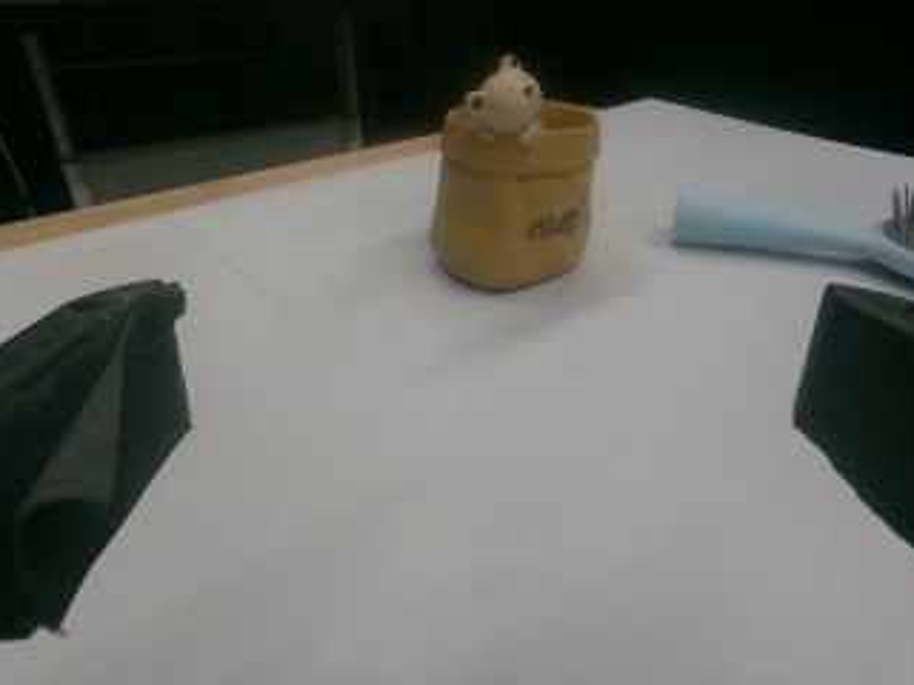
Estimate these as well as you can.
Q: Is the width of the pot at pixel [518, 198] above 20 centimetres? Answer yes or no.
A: No
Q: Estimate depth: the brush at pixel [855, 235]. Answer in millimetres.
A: Around 328 millimetres
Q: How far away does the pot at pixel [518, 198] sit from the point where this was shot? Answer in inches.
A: Around 11.0 inches
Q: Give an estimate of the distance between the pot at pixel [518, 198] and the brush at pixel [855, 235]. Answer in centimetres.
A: Around 19.1 centimetres
